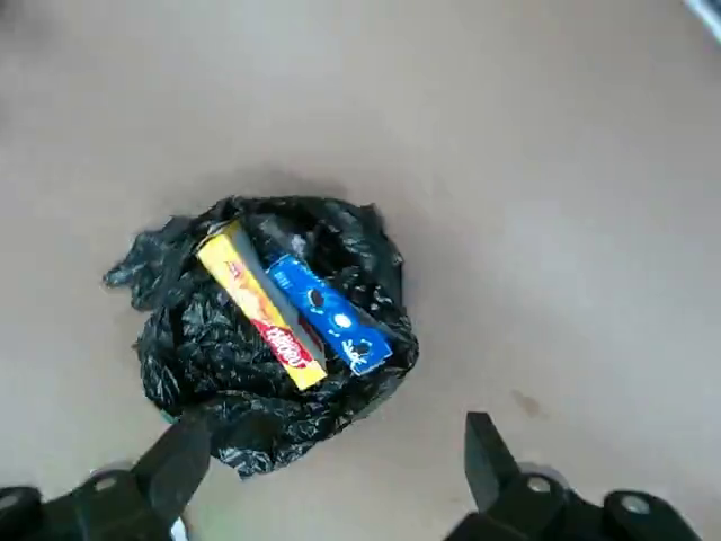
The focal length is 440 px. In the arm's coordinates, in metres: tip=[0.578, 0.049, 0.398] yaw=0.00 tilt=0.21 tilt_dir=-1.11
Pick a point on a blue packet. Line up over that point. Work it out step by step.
Blue packet: pixel (358, 344)
Spot straight below the gripper: (330, 230)
Error right in the picture: about 0.029 m
Error up in the picture: about -0.144 m
Picture right, in the arm's axes = (cos(yaw), sin(yaw)) = (cos(0.00), sin(0.00)) = (1.000, 0.000)
Picture up, in the arm's axes = (-sin(yaw), cos(yaw)) = (0.000, 1.000)
Move = error right * picture right + error up * picture up = 0.029 * (1.000, 0.000) + (-0.144) * (0.000, 1.000) = (0.029, -0.144) m
Target = tip + move = (0.578, 0.049) + (0.029, -0.144) = (0.607, -0.095) m
Length of the move = sqrt(0.029^2 + (-0.144)^2) = 0.147 m
Lined up before the move (within 0.02 m)? 0.147 >= 0.02, so no
